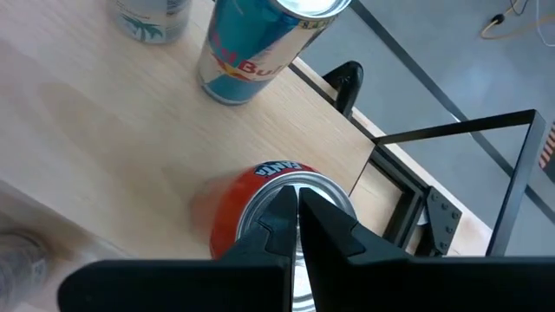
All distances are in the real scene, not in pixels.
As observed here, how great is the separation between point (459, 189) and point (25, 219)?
1.919m

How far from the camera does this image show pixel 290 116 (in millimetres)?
250

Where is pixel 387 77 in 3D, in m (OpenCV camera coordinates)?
(0.601, -0.407, 1.502)

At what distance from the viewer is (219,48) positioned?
15.4cm

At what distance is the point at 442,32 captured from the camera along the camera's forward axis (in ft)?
5.582

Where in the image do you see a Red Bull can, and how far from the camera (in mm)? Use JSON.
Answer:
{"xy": [251, 48], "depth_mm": 134}

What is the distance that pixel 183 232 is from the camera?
0.208m

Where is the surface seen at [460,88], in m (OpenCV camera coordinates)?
(1.139, -0.396, 1.709)

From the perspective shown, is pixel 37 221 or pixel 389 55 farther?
pixel 389 55

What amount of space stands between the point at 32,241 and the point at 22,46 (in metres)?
0.135

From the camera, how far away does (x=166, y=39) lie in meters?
0.207

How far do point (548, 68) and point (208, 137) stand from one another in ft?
9.239

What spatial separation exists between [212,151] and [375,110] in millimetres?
1367

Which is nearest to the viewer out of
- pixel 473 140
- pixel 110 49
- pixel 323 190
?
pixel 323 190

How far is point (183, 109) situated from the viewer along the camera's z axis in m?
0.216

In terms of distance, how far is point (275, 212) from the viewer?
0.081m

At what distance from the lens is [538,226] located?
6.155 feet

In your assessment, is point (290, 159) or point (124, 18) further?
point (290, 159)
